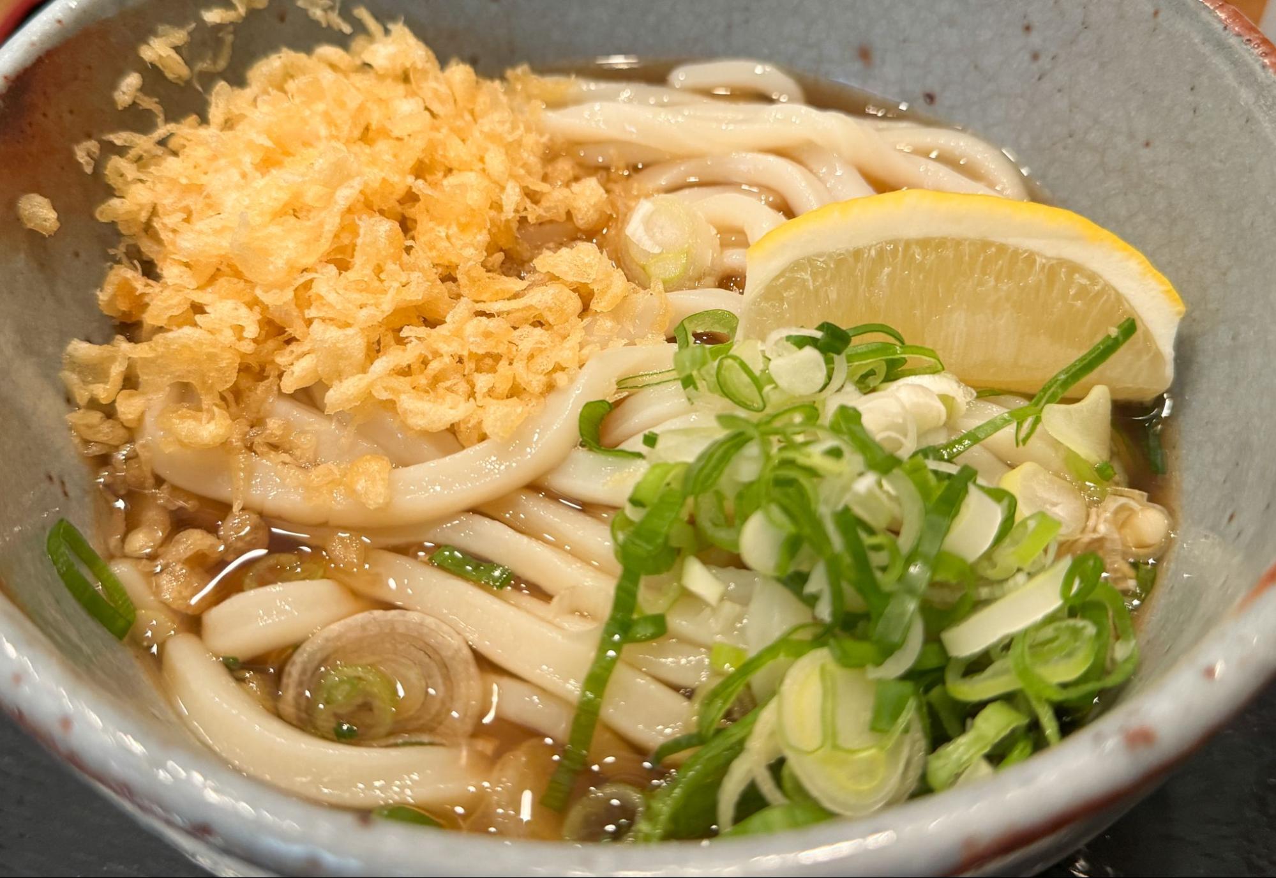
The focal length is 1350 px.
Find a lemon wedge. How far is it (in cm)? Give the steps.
Location: (970, 286)
Opposite edges: (748, 251), (1177, 320)
Span in the image = sqrt((1177 - 748)^2 + (320 - 251)^2) = 435 px
Actual span: about 6.2 cm
Distance from the camera = focal length * actual span / span in the image = 1350 * 6.2 / 435 = 19.2 cm
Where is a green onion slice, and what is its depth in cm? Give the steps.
Location: (694, 779)
Opposite edges: (636, 840), (761, 709)
Span in the image = sqrt((761 - 636)^2 + (840 - 709)^2) = 181 px
Actual span: about 2.2 cm
Distance from the camera = focal length * actual span / span in the image = 1350 * 2.2 / 181 = 16.4 cm
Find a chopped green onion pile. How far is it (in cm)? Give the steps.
Location: (850, 587)
Opposite edges: (666, 373), (1003, 766)
Span in the image = sqrt((1003 - 666)^2 + (766 - 373)^2) = 518 px
Actual span: about 6.2 cm
Distance from the camera = focal length * actual span / span in the image = 1350 * 6.2 / 518 = 16.2 cm
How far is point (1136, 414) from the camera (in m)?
0.208
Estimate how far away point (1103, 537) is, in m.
0.186
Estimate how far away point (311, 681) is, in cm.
18.4
